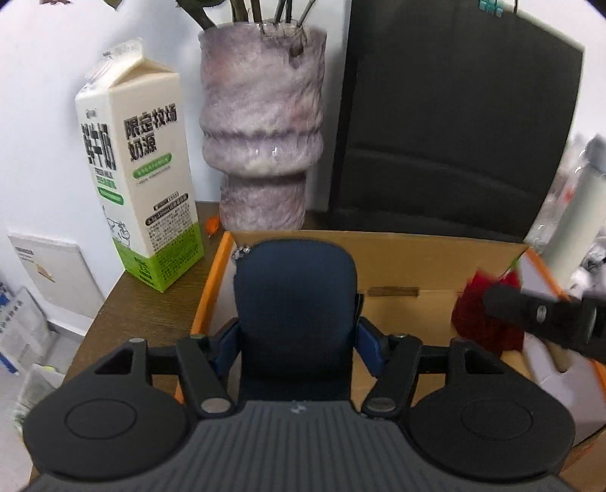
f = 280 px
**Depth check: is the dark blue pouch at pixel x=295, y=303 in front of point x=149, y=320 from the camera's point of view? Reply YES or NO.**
YES

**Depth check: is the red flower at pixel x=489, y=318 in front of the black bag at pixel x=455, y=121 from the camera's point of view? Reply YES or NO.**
YES

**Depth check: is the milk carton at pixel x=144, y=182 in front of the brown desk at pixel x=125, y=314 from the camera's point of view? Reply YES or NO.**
YES

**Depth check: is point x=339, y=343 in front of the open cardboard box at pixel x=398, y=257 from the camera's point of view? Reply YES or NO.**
YES

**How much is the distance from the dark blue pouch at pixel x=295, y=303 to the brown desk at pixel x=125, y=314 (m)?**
The segment joining the dark blue pouch at pixel x=295, y=303 and the brown desk at pixel x=125, y=314 has a length of 0.208 meters.

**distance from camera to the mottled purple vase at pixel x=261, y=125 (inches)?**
The mottled purple vase at pixel x=261, y=125 is at a depth of 8.9 inches.

